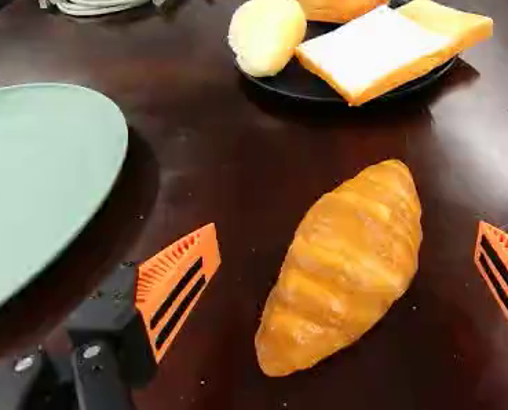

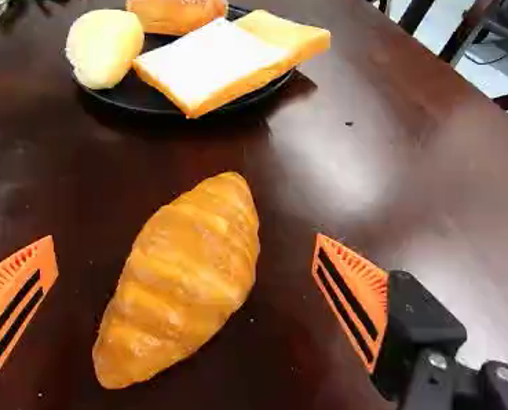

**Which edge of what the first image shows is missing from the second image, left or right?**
Left.

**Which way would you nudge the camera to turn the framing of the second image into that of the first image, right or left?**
Left.

